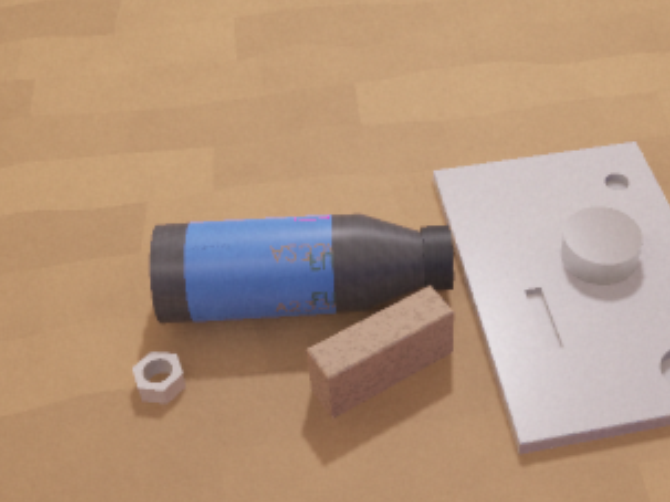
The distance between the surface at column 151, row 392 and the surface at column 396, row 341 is 0.107 m.
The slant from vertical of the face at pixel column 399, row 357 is 0 degrees.
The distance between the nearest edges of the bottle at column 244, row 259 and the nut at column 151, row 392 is 0.014 m.
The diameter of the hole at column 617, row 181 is 0.013 m.
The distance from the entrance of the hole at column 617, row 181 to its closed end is 0.005 m.
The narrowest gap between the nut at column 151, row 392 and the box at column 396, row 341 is 0.055 m.
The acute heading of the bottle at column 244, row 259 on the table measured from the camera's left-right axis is 1 degree.
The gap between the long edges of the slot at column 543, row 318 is 0.008 m.
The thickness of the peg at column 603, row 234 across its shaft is 0.037 m.
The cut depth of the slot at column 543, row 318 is 0.004 m.
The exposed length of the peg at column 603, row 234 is 0.015 m.
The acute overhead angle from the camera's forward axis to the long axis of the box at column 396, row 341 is 63 degrees.
